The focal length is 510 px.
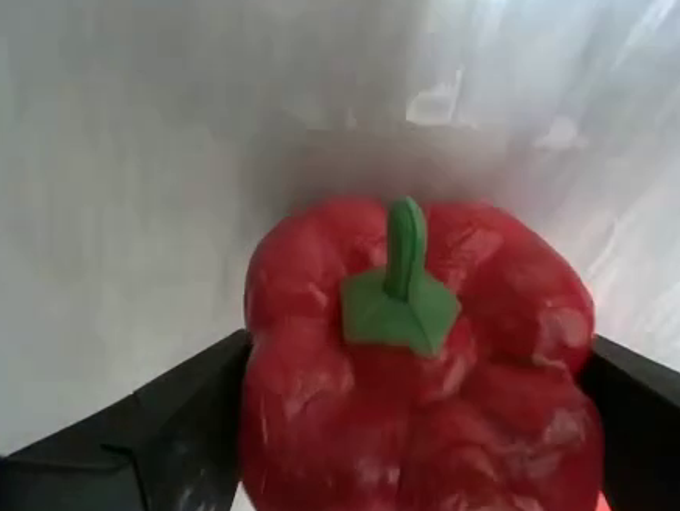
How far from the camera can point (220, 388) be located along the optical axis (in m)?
0.083

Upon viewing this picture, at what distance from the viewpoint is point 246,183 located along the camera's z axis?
0.115 m

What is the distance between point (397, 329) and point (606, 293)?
0.081 metres

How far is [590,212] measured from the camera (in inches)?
4.59

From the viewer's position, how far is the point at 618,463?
0.082 meters

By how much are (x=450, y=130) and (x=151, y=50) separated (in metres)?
0.060

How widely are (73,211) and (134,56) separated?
0.138 ft

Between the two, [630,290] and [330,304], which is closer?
[330,304]

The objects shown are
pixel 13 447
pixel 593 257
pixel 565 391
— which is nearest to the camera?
pixel 565 391

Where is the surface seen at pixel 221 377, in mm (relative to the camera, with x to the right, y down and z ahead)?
(-19, 20, 84)

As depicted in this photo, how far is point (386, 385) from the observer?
0.079 m

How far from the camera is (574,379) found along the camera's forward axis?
8.7 cm

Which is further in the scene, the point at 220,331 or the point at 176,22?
the point at 220,331

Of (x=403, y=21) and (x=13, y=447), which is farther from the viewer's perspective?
(x=13, y=447)

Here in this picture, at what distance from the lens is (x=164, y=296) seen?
0.136 m

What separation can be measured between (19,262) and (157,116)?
5.8 centimetres

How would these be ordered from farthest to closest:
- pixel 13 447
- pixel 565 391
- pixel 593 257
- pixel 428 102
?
pixel 13 447 → pixel 593 257 → pixel 428 102 → pixel 565 391

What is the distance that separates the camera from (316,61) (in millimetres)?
97

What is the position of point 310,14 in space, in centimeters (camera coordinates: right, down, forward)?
(-0.5, -4.3, 9.2)

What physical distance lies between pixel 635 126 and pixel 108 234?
12.1 centimetres

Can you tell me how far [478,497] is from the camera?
0.069 m

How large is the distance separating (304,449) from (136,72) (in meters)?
0.077

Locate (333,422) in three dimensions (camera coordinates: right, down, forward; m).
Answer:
(-0.001, 0.025, 0.076)
